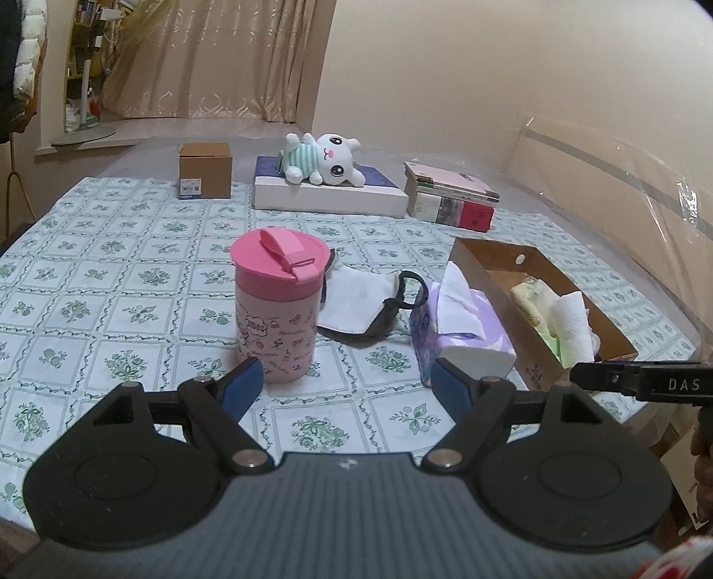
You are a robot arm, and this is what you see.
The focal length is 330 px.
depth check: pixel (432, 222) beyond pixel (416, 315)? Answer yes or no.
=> yes
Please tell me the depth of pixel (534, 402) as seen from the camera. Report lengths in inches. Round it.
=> 3
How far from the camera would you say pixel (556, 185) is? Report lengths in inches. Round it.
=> 58
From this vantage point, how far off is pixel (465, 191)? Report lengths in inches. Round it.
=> 31
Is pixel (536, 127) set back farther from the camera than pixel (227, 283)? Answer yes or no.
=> yes
